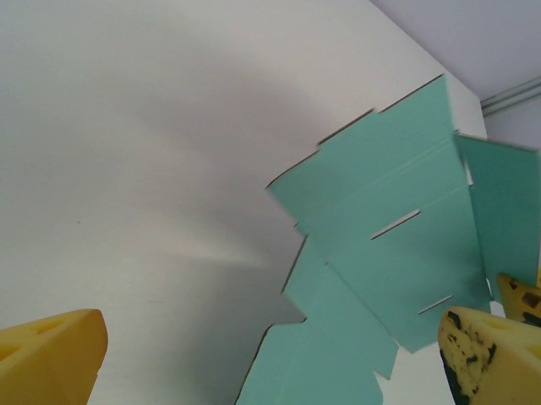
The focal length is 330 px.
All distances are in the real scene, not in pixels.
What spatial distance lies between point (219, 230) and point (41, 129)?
13.1 cm

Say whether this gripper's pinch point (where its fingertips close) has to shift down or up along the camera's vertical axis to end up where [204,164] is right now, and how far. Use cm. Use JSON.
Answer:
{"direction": "up", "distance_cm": 6.4}

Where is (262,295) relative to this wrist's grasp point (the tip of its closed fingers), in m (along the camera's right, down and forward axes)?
(-0.006, 0.040, 0.171)

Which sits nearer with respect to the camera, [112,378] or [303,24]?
[112,378]

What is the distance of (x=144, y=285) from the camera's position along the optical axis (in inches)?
8.28

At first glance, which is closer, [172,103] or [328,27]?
[172,103]

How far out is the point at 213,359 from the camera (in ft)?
0.74

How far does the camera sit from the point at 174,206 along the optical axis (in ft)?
0.77

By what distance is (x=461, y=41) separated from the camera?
613mm

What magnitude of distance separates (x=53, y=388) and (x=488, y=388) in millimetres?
100

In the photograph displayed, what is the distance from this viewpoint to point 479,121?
72.6 centimetres

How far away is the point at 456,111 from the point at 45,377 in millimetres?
750

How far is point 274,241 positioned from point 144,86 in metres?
0.16

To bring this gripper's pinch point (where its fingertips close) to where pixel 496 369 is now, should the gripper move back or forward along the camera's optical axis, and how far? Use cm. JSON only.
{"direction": "back", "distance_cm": 2.1}

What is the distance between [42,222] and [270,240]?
16.3cm

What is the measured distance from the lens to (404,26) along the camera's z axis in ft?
1.91

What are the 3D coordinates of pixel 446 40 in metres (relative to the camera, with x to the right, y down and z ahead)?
(0.335, -0.302, 0.613)

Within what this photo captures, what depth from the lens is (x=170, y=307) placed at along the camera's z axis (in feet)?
0.71

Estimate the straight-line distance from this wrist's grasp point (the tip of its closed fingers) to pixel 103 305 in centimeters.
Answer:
14.3

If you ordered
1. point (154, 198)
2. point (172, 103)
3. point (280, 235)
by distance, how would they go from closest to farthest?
1. point (154, 198)
2. point (172, 103)
3. point (280, 235)

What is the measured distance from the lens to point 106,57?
229 mm

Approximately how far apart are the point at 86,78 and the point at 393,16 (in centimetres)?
53.6

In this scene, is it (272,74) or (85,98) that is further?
(272,74)

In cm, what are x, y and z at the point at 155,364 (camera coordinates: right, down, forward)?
(-6.9, 10.0, 20.3)

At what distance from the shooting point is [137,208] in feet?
0.72

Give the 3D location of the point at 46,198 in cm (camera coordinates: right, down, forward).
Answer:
(-12.7, -0.2, 18.8)

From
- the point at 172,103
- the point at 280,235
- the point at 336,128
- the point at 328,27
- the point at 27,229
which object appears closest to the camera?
the point at 27,229
